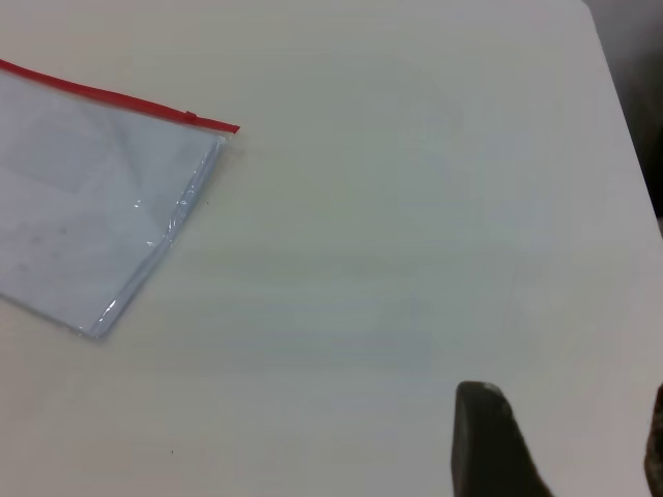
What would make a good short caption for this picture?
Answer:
Zip pouch on a pale table
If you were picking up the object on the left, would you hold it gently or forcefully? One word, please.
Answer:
Gently
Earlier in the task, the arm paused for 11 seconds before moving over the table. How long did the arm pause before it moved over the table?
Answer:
11 seconds
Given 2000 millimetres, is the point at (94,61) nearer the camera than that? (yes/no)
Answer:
Yes
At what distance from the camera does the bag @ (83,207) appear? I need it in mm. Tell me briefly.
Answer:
Somewhere near 589 millimetres.
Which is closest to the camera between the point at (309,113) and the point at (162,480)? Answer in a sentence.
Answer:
It looks like the point at (162,480) is nearer.
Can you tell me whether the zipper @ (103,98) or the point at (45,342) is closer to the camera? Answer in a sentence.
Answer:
The point at (45,342) is the nearer one.
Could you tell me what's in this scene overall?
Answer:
A plastic pouch with a red zip strip lies flat at the left of a pale, smooth tabletop, partly out of view. The rest of the surface is mostly empty, with dark gripper fingers showing at the lower right.
